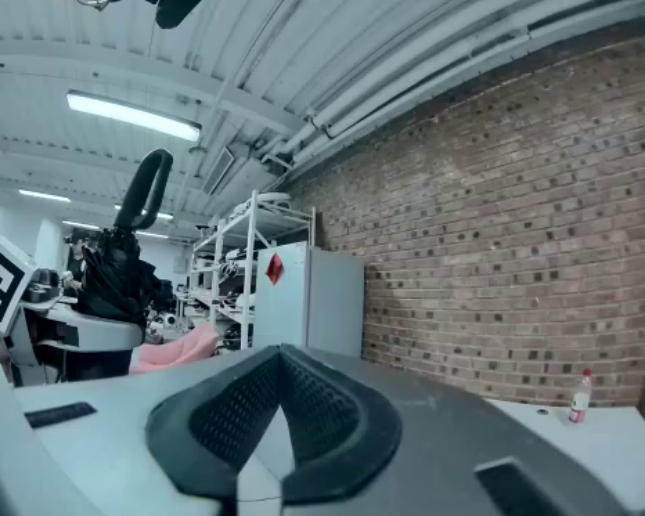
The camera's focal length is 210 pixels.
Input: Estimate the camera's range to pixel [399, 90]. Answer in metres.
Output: ~1.13 m.
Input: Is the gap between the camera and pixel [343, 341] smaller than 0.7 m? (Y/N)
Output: N.
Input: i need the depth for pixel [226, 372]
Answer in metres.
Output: ~0.07 m.
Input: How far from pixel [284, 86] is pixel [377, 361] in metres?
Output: ~2.28 m.
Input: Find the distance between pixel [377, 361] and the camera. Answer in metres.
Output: ~1.37 m.
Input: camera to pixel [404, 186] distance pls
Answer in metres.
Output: ~1.37 m.
